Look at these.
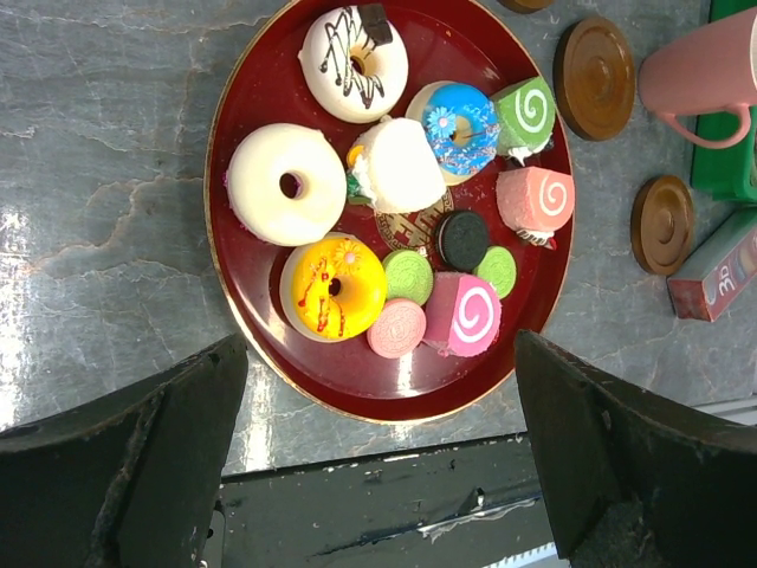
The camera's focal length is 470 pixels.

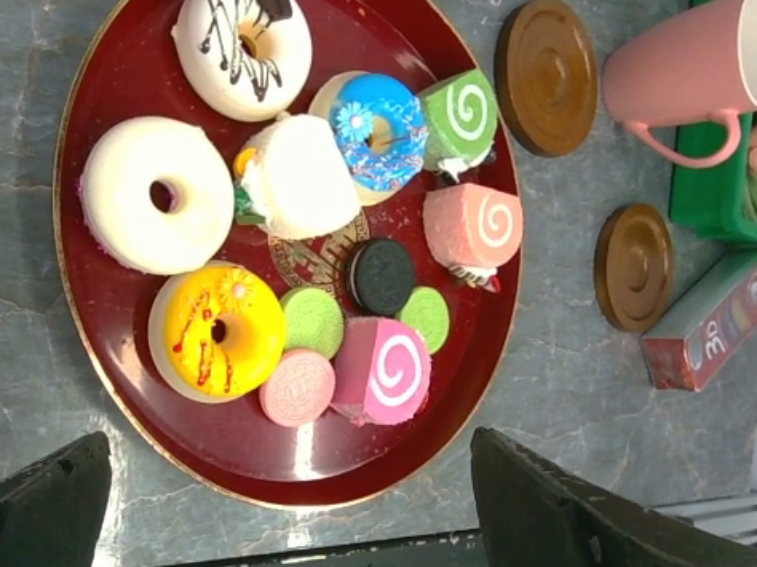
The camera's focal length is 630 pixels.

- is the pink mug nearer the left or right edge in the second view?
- Right.
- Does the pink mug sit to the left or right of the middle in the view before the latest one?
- Right.
